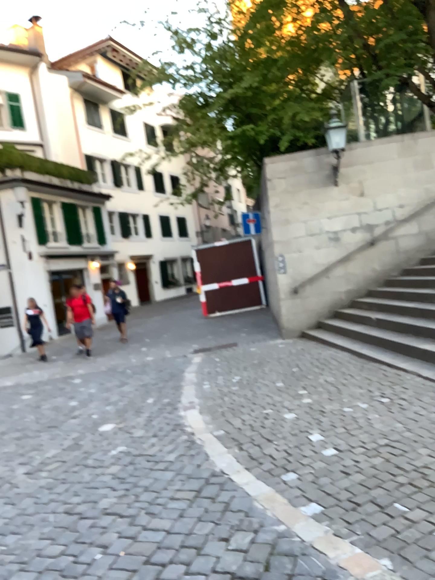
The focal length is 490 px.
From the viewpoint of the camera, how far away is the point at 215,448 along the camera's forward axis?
4.05 meters

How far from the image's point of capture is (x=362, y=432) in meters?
3.81

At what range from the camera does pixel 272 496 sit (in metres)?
3.04

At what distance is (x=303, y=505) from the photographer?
2859 mm

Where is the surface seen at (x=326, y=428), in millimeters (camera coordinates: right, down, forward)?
(908, 1195, 4035)

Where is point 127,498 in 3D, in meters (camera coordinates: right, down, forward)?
(-0.61, 1.46, 3.31)

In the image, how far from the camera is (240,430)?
438 cm

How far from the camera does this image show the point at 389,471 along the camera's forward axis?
3.10 metres

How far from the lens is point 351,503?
9.16 feet

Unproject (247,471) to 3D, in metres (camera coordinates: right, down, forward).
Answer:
(0.22, 1.34, 3.48)

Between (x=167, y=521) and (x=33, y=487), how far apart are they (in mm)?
1391

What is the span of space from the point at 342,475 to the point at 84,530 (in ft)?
5.40

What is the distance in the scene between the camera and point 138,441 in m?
4.51

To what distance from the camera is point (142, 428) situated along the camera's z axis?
16.1 ft
